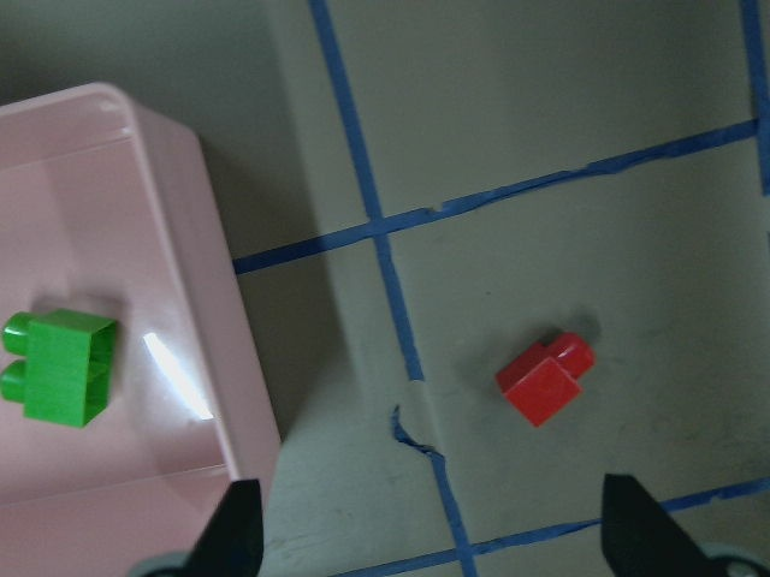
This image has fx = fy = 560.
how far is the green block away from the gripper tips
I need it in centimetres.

Approx. 27.3 centimeters.

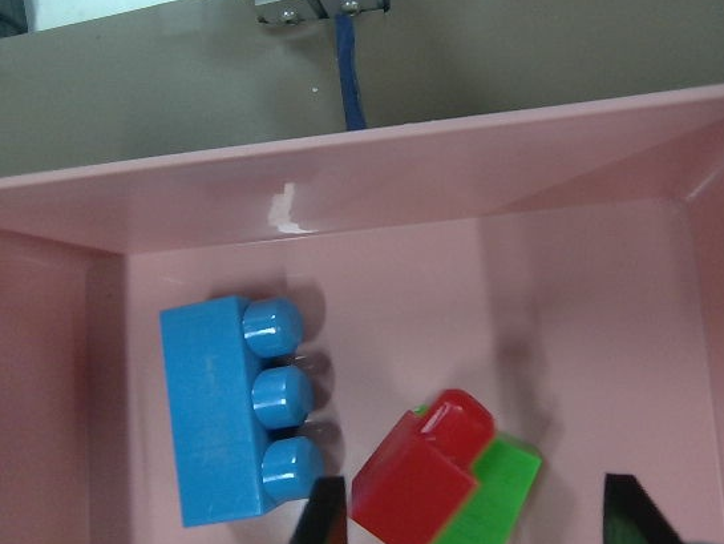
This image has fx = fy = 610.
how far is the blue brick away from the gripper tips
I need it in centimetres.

Approx. 14.6 centimeters.

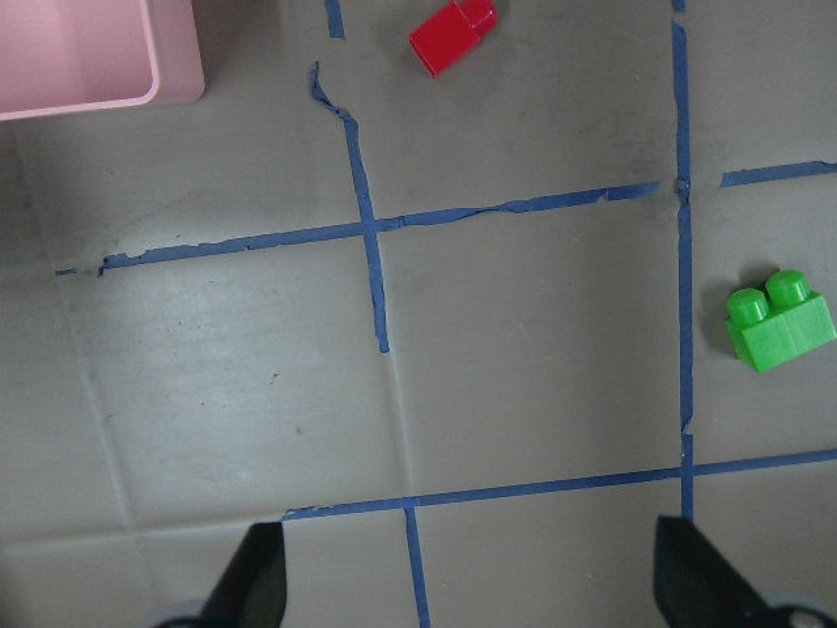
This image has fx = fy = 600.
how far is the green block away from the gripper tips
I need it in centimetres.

Approx. 38.4 centimeters.

